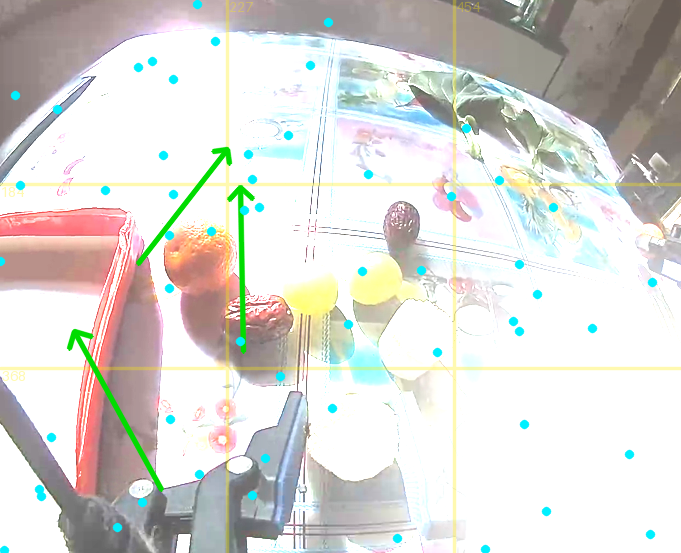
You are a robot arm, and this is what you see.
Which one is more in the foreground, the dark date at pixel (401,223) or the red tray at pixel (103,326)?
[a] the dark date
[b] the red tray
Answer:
b
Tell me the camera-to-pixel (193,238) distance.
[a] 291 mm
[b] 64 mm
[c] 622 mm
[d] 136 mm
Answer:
d
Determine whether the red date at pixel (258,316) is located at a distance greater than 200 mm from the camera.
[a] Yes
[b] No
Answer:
b
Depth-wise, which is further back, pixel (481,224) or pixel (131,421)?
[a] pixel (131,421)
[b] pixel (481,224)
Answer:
b
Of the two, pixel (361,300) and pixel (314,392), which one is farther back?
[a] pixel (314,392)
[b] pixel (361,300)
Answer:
b
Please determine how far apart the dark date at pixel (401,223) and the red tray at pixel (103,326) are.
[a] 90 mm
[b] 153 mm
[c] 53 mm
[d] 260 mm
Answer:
b
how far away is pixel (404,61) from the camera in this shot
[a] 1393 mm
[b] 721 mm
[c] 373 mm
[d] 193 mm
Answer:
c
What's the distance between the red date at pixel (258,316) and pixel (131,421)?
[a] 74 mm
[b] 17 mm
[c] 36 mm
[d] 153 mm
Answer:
a
